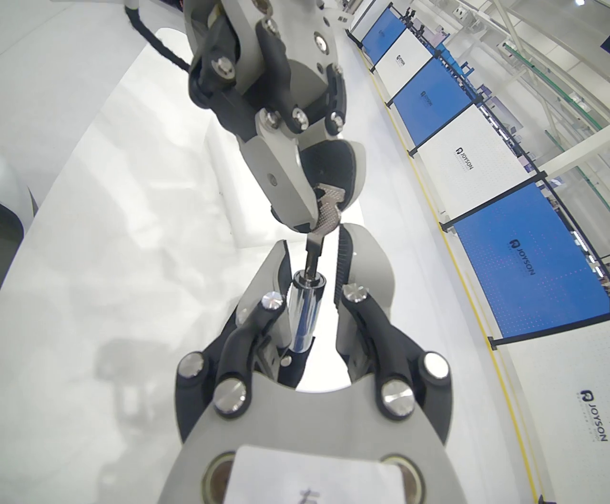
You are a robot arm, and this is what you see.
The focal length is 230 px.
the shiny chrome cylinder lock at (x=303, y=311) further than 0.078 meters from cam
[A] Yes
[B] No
A

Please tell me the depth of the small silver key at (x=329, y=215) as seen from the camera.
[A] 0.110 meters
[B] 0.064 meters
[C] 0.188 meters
A

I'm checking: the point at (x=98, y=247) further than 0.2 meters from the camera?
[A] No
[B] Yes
B

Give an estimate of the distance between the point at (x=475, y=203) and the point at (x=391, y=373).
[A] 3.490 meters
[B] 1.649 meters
A

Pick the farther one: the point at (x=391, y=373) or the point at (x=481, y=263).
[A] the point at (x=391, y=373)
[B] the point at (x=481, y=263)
B

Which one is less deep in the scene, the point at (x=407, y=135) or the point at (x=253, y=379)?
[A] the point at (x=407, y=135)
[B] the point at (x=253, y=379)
B

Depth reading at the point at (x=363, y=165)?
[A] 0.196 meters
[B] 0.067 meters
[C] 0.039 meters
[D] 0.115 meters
D

